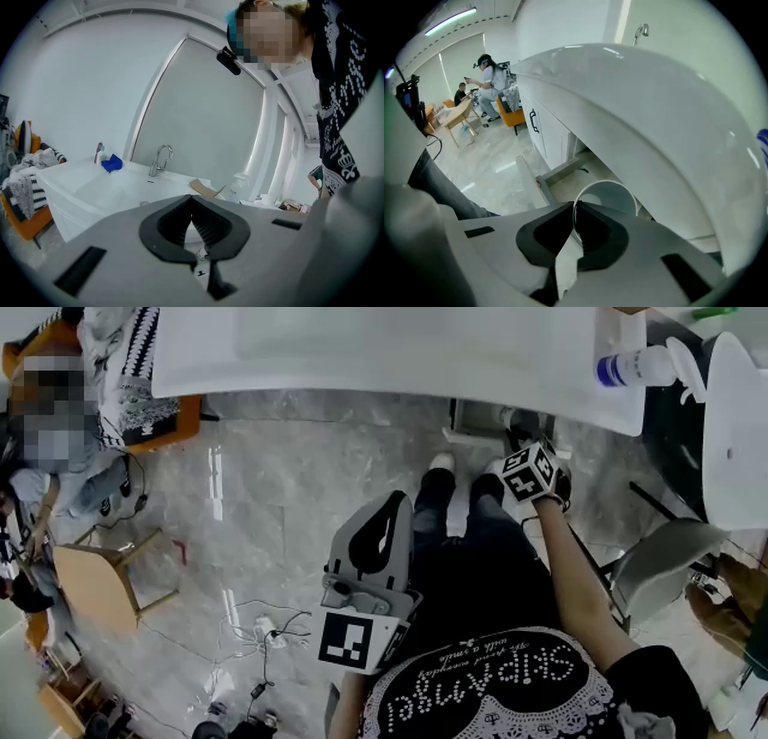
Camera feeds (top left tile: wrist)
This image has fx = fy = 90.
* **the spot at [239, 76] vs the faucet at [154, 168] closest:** the faucet at [154, 168]
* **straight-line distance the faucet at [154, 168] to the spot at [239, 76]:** 1676 millimetres
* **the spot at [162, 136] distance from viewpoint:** 854 millimetres
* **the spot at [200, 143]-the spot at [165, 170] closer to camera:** the spot at [165, 170]
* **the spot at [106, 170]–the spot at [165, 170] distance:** 430 millimetres
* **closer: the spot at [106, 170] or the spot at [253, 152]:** the spot at [106, 170]
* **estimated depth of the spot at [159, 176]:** 659 millimetres
